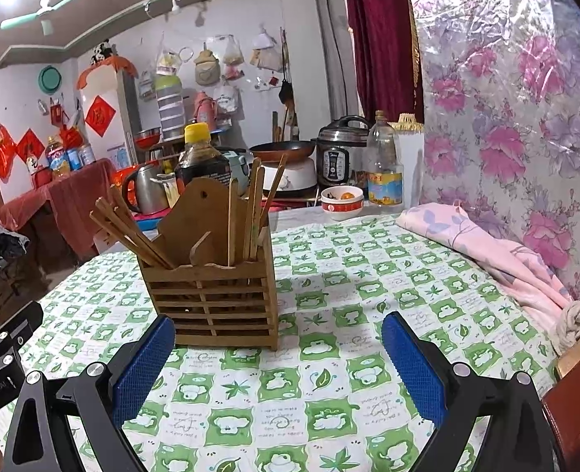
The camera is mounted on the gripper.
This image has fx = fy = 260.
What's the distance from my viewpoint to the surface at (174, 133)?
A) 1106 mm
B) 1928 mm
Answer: B
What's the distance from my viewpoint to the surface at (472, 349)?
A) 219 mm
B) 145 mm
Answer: A
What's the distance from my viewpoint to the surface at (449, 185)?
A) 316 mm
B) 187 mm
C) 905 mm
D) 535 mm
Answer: D
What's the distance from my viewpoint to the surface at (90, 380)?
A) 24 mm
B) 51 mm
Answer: B
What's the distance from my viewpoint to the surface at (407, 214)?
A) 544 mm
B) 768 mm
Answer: A
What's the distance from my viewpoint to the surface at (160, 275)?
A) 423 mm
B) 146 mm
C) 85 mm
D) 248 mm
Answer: D
